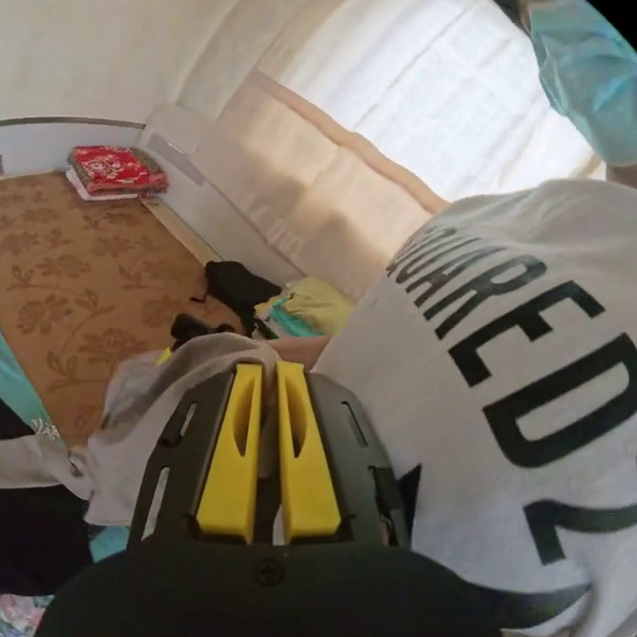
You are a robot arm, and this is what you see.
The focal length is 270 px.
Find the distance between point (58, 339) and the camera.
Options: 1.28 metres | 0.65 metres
0.65 metres

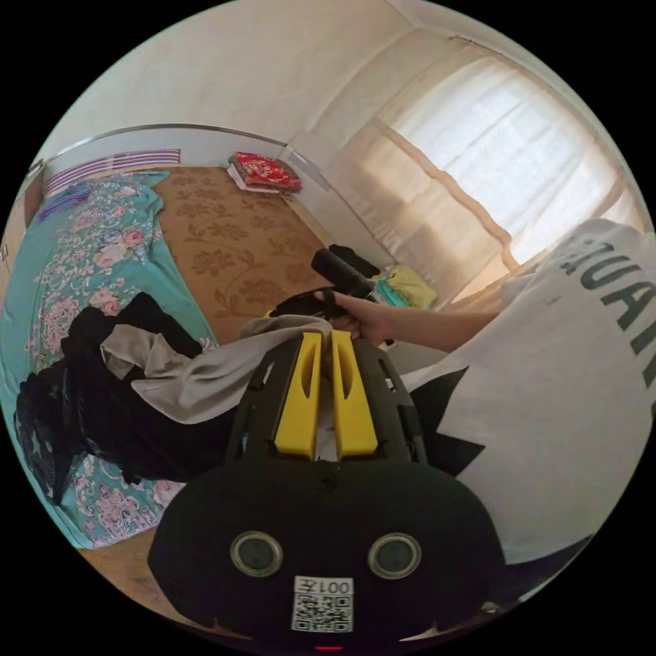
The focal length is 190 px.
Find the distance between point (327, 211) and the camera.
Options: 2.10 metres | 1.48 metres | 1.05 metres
1.48 metres

